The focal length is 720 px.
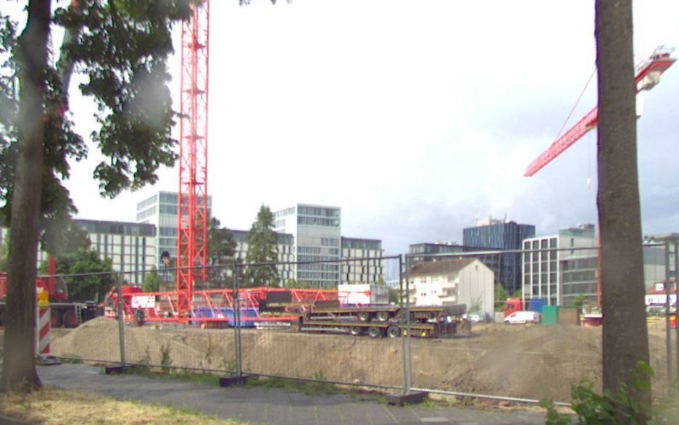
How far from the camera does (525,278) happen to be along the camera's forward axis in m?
8.55

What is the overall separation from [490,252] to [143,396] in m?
5.41

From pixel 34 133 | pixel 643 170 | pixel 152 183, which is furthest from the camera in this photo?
pixel 152 183

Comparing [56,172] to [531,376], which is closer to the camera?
[56,172]

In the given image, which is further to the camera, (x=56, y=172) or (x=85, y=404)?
(x=56, y=172)

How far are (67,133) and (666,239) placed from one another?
8.88 m

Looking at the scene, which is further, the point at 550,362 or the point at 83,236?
the point at 550,362

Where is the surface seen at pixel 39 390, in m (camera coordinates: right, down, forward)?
(-4.27, 2.46, 9.97)

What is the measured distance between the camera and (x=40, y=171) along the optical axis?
1052cm

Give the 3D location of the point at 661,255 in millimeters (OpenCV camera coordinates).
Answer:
(3397, 452, 7711)

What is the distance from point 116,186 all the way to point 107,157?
57cm

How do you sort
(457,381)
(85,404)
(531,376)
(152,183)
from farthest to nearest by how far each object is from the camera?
(457,381) > (531,376) > (152,183) > (85,404)

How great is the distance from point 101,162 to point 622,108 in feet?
30.8

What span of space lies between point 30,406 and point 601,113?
25.5ft

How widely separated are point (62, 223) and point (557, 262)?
339 inches

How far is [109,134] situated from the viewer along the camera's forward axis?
11029 millimetres

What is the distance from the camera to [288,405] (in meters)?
9.58

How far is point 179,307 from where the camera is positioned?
7092 cm

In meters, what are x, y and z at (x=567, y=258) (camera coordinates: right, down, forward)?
(2.59, 0.52, 8.31)

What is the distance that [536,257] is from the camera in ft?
28.4

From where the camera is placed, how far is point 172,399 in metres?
10.1

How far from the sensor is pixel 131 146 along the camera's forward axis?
36.3 ft

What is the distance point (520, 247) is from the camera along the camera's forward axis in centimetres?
855
